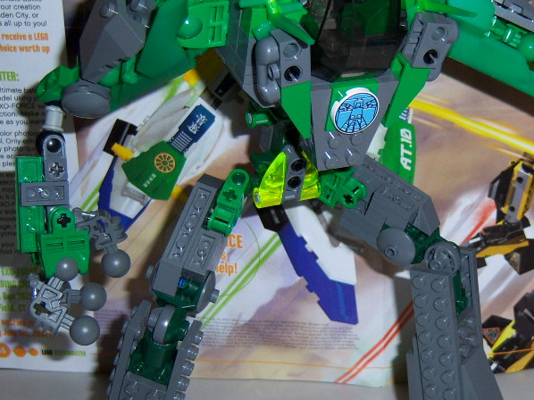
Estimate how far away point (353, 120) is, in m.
0.39
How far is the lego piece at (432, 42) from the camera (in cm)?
38.5
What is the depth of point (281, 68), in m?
0.36
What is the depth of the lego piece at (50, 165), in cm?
40.1
